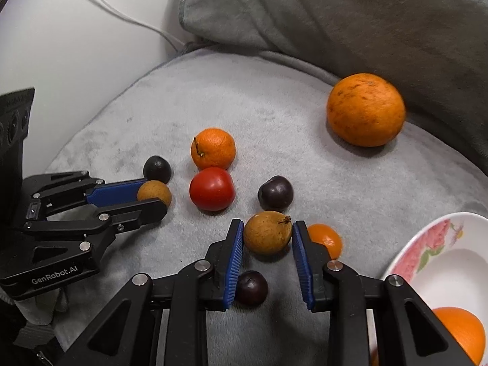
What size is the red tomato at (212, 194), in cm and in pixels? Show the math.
Actual size ~ 3.1 cm
Edge pixels: (207, 167), (215, 210)
Size in the image = sqrt((215 - 207)**2 + (210 - 167)**2) = 44 px
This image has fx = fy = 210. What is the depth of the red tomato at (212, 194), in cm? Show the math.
Depth = focal length * actual size / size in the image = 210 * 3.1 / 44 = 14.8 cm
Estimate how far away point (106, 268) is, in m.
0.119
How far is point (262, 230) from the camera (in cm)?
11.5
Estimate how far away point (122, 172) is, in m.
0.176
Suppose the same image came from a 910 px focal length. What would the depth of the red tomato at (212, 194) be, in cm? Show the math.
Depth = focal length * actual size / size in the image = 910 * 3.1 / 44 = 64.1 cm
